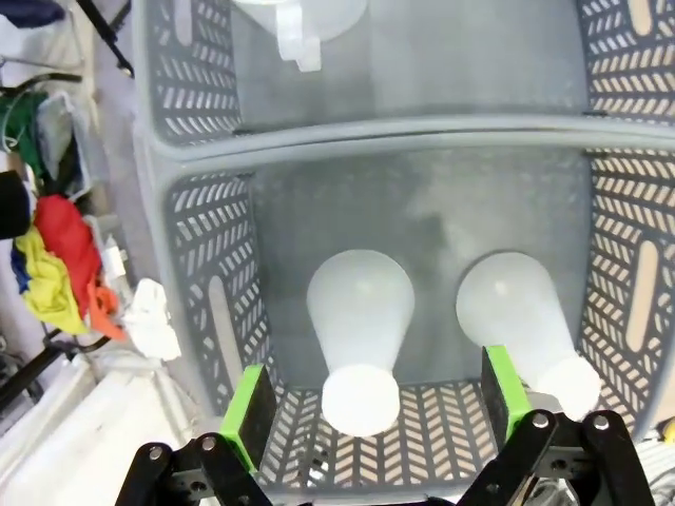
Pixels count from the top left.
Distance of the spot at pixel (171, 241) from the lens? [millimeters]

182 millimeters from the camera.

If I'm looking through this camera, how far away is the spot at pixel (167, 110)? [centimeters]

Approximately 17.3 centimeters.

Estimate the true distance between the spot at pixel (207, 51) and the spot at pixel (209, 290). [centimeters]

About 15.6 centimeters, straight-line.

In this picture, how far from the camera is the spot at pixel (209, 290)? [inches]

About 8.7 inches from the camera.

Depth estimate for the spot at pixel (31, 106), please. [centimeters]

Estimated at 98.3 centimeters.

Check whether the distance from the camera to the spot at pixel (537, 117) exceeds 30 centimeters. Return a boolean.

False

